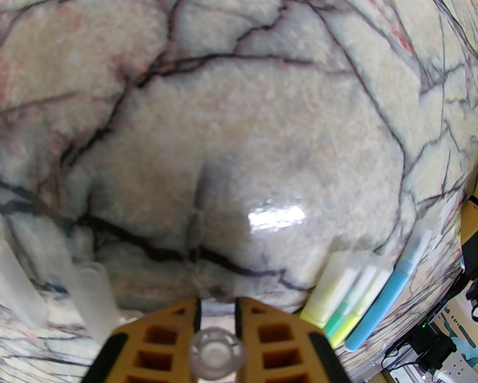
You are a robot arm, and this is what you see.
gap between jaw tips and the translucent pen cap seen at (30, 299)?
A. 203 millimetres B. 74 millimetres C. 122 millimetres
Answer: B
